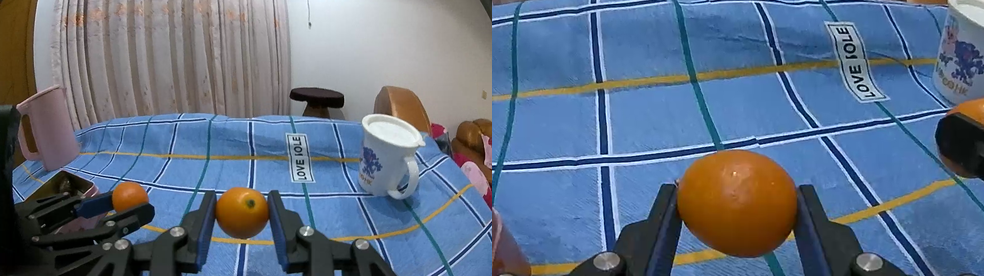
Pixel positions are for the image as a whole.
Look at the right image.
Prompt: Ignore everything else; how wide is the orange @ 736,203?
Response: About 3.8 cm.

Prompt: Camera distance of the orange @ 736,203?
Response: About 10.0 cm.

